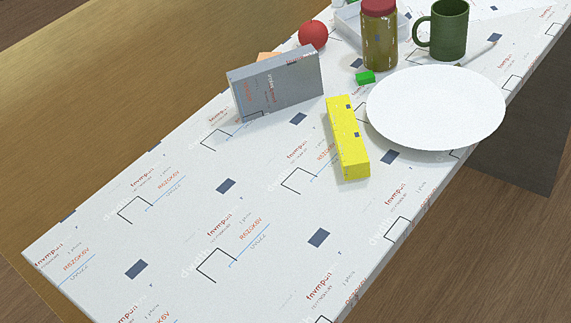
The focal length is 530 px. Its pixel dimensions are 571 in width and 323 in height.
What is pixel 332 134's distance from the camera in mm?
971

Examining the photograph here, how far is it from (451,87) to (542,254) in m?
0.936

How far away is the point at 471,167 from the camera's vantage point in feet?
6.442

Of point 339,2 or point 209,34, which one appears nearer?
point 339,2

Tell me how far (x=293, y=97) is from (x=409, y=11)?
0.395 metres

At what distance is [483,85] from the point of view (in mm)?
972

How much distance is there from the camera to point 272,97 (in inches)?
40.02

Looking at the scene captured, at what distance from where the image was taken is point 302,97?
3.416 feet

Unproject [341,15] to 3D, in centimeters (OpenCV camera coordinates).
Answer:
(12.9, -33.5, 122.4)

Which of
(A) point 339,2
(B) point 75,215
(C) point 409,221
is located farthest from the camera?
(A) point 339,2

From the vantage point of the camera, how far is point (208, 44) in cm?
141.9

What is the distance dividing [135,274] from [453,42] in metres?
0.722

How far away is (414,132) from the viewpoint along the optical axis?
36.81 inches

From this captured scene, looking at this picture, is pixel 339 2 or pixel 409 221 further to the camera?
pixel 339 2

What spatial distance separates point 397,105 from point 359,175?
19.3 cm

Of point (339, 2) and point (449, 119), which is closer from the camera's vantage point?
point (449, 119)

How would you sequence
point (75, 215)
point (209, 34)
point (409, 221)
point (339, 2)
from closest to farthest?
point (409, 221) < point (75, 215) < point (339, 2) < point (209, 34)

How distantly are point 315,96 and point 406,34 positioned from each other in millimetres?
263

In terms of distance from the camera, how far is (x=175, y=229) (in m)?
0.868

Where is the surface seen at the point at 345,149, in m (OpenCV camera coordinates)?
(0.100, -0.021, 0.887)

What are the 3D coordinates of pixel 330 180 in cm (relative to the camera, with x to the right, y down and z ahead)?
(7.6, 3.1, 89.1)

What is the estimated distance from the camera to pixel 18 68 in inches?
41.34

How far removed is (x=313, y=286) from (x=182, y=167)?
0.356 m
